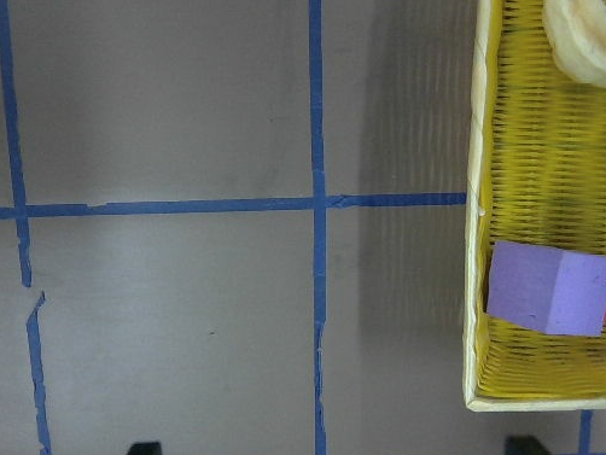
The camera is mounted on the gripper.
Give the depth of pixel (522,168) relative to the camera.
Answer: 18 in
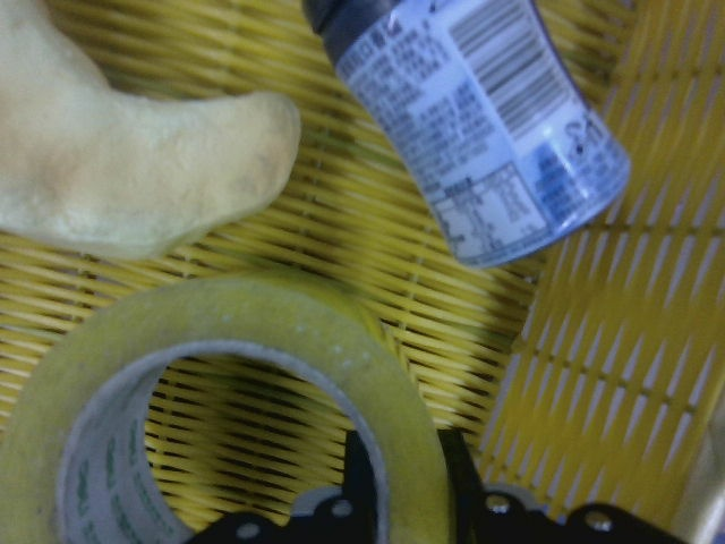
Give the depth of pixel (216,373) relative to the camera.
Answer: 7 in
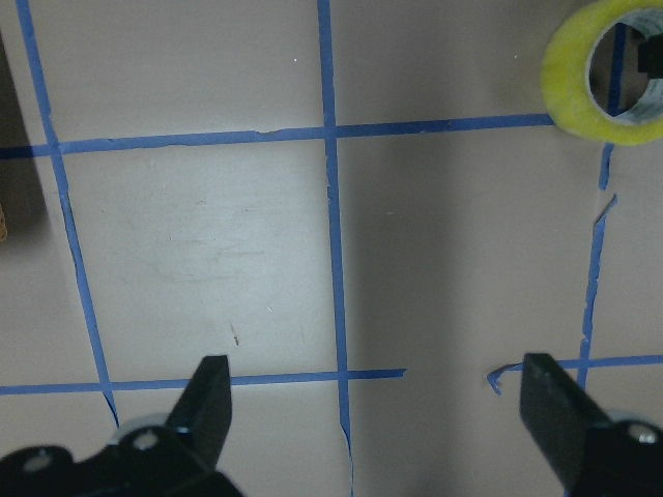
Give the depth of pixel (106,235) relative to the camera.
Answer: 17 in
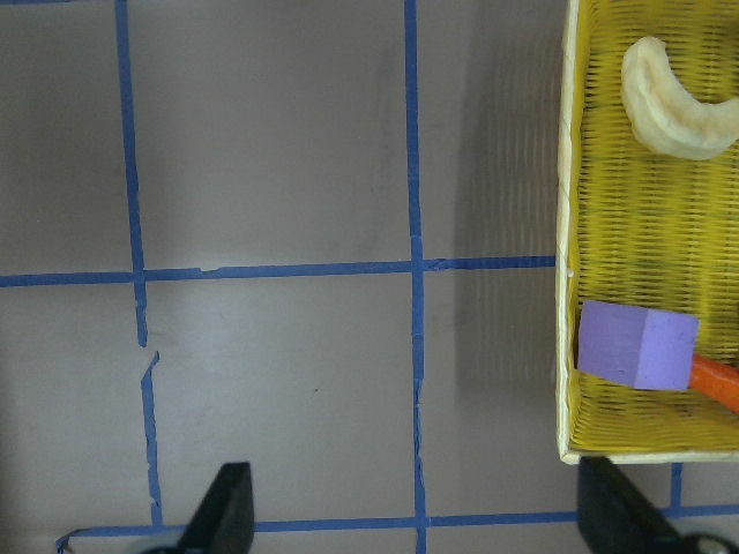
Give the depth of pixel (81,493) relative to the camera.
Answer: 19 in
